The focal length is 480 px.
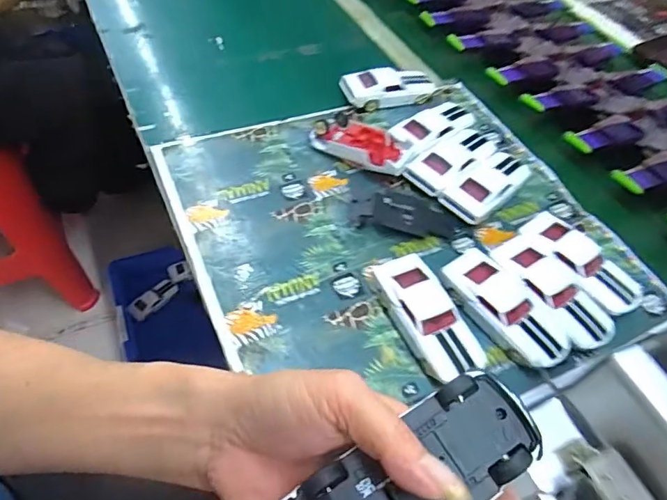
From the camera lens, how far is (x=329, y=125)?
23.69 inches

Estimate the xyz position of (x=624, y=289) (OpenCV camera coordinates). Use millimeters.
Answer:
(296, 40, 482)

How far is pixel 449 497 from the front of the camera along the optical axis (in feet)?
0.622

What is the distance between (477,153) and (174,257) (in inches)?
36.57

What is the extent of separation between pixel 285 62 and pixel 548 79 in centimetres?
40.0

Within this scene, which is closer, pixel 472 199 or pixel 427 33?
pixel 472 199

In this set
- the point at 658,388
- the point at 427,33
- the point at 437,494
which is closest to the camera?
the point at 437,494

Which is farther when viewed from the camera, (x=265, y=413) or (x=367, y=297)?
(x=367, y=297)

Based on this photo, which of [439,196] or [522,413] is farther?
[439,196]

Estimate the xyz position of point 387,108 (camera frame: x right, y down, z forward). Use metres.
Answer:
(0.074, -0.195, 0.652)

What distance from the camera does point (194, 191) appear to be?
0.533 m

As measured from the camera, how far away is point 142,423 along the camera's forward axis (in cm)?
25.1

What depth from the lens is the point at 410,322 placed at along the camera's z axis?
0.429 meters

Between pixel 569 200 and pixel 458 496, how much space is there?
1.611 ft

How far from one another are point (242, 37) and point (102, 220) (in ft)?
3.306

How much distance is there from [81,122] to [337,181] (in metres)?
0.671

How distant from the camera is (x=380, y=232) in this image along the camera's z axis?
1.706ft

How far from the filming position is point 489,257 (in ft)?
1.581

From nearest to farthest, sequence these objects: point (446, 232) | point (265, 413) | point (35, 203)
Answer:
point (265, 413), point (446, 232), point (35, 203)

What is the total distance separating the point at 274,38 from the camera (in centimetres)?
74.0

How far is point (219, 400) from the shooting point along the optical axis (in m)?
0.237

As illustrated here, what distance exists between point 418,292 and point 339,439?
0.240m

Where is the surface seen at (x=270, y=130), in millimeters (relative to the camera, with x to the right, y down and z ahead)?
(-81, -154, 611)
